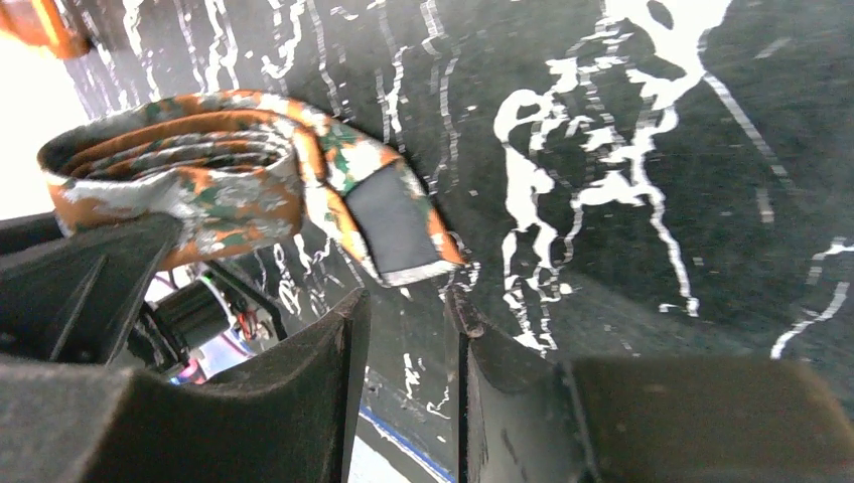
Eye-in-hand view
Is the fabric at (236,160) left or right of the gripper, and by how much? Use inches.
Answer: 3.5 to the left
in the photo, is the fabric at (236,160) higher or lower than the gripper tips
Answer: higher
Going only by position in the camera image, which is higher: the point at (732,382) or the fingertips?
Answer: the fingertips
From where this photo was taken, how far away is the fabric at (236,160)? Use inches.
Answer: 8.7
